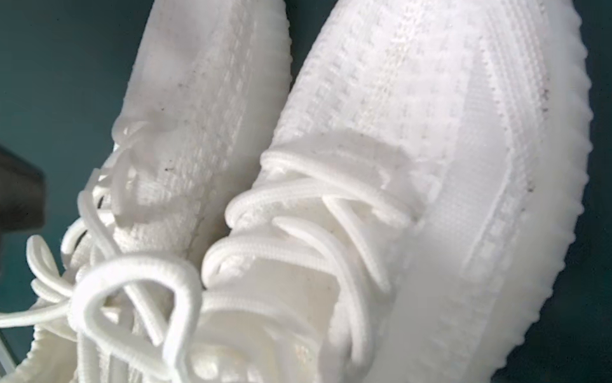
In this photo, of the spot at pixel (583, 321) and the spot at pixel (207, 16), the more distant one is the spot at pixel (207, 16).
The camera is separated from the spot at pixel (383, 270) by 109 mm.
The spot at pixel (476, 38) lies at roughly 125 mm from the camera.
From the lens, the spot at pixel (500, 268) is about 118 mm away.
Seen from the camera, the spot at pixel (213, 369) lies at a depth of 95 mm.
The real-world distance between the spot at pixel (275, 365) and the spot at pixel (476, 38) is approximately 98 mm.
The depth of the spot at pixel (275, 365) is 96 mm.
